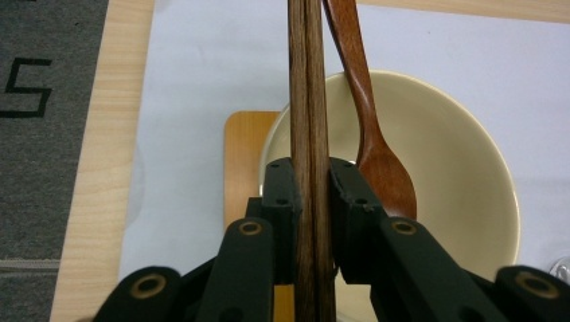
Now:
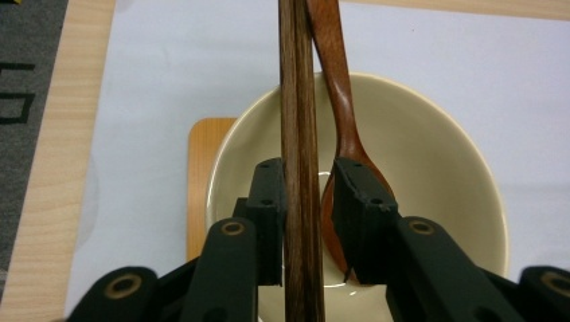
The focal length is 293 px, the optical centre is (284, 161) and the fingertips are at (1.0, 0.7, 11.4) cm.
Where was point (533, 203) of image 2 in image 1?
[541, 195]
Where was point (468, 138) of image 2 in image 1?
[486, 132]
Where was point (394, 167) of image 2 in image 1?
[417, 159]
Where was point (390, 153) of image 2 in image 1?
[412, 146]
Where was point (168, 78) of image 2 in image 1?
[204, 74]
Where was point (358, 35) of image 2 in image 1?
[378, 36]
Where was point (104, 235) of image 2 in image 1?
[150, 215]
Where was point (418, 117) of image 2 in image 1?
[439, 112]
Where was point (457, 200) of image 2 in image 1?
[475, 188]
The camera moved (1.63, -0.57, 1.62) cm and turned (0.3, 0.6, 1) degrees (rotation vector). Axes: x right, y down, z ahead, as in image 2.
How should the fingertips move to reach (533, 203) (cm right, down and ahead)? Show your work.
In image 1: (541, 195)
Lens distortion: small
With the camera's turn undone = (541, 195) rotated by (-0.3, -0.6, -1) degrees = (536, 192)
Shift in y = 192 - 203 = -11 px
Pixels from centre = 192 - 161 = 31 px
Depth = (focal length * move down - pixels from centre * move ahead) / shift = (293 * (-0.57) - 31 * 1.62) / (-11) = (-167.01 - 50.22) / (-11) = -217.23 / (-11) = 19.7 cm
Right of the camera ~ 17.0 cm
Down from the camera ~ 2.8 cm
Offset = (right, down, depth) - fingertips = (17.0, 2.8, 19.7) - (1.0, 0.7, 11.4) = (16.0, 2.1, 8.3) cm
Would closing now pinch that exact spot? no
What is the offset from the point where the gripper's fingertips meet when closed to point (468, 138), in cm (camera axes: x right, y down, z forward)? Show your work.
In image 1: (486, 132)
Lens distortion: small
With the camera's turn undone = (486, 132) rotated by (-0.3, -0.6, -1) degrees = (481, 130)
Shift in x = 481 - 468 = 13 px
Pixels from centre = 481 - 284 = 197 px
Depth = (focal length * move right - pixels from centre * move ahead) / shift = (293 * 1.63 - 197 * 1.62) / 13 = (477.59 - 319.14) / 13 = 158.45 / 13 = 12.2 cm
Right of the camera = (x - centre x) * depth / focal length = (468 - 284) * 12.2 / 293 = 7.7 cm
Down from the camera = (y - centre y) * depth / focal length = (138 - 161) * 12.2 / 293 = -1.0 cm
Offset = (right, down, depth) - fingertips = (7.7, -1.0, 12.2) - (1.0, 0.7, 11.4) = (6.7, -1.7, 0.8) cm
Would closing now pinch that exact spot? no
